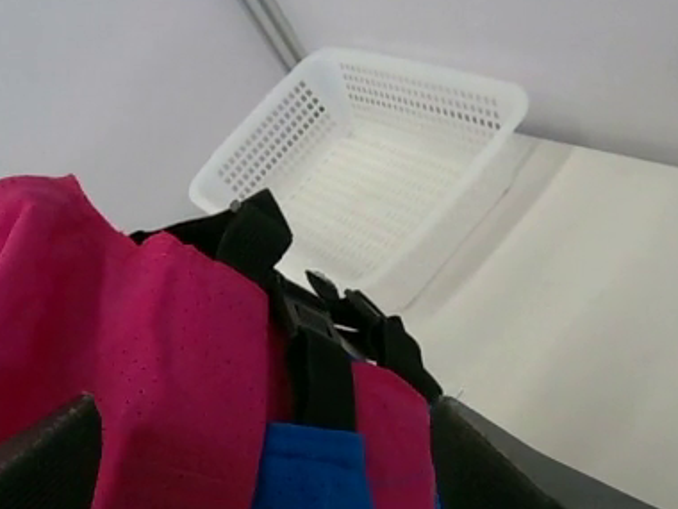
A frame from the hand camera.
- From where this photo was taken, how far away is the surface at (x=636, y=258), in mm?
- about 647 millimeters
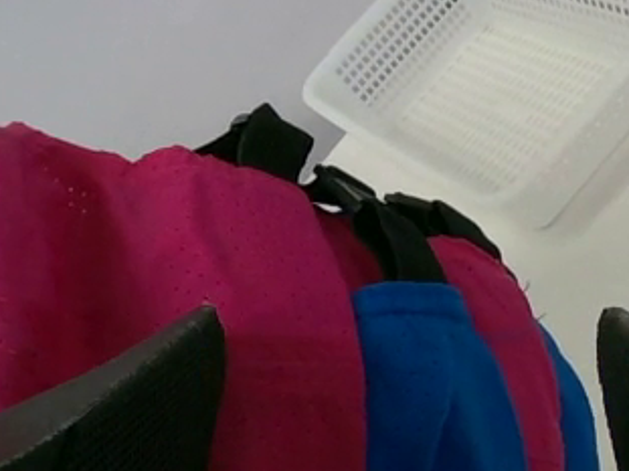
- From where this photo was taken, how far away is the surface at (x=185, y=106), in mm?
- about 896 millimeters
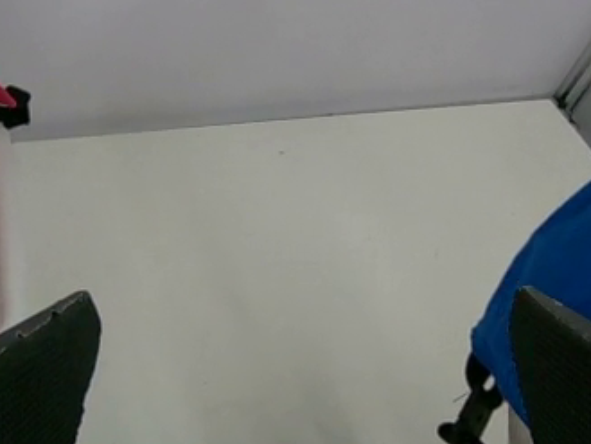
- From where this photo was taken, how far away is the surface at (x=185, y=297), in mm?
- about 624 millimeters
